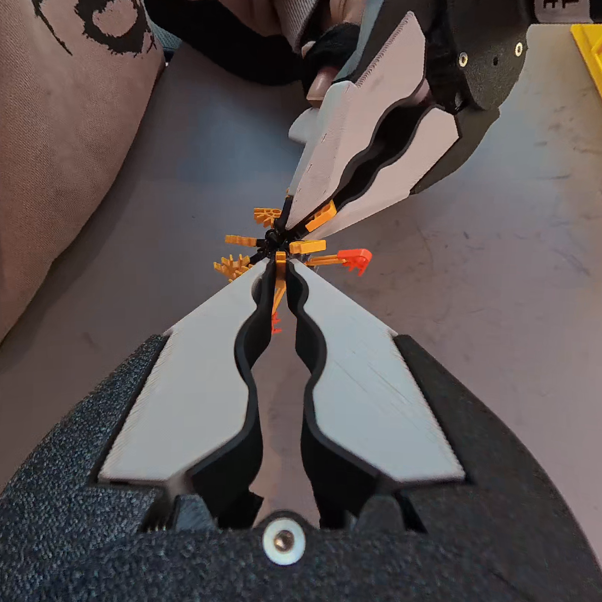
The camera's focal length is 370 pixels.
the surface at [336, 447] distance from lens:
69 millimetres
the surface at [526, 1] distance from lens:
184 millimetres
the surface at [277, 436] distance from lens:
217 millimetres
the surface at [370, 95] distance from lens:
157 millimetres
